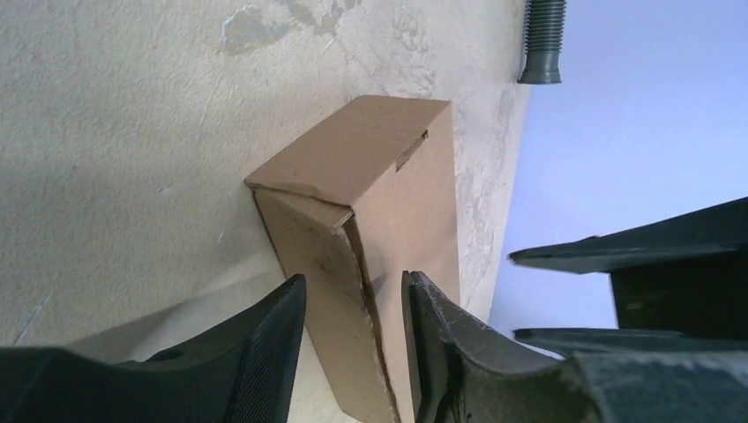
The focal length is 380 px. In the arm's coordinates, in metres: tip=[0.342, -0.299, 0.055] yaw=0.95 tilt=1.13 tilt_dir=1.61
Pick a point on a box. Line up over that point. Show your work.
Box: pixel (354, 189)
Spot straight below the gripper: (359, 276)
Gap right in the picture: about -0.008 m
Gap up in the picture: about 0.036 m
Picture right, in the arm's axes = (cos(yaw), sin(yaw)) = (cos(0.95), sin(0.95)) = (0.582, 0.813)
Picture up, in the arm's axes = (-sin(yaw), cos(yaw)) = (-0.813, 0.582)
Move = gap right * picture right + gap up * picture up = -0.008 * (0.582, 0.813) + 0.036 * (-0.813, 0.582) = (-0.034, 0.014) m
Goal = tip + move = (0.342, -0.299) + (-0.034, 0.014) = (0.308, -0.285) m
Length of the move = sqrt((-0.034)^2 + 0.014^2) = 0.037 m
Already lined up (within 0.02 m)? 0.037 >= 0.02, so no
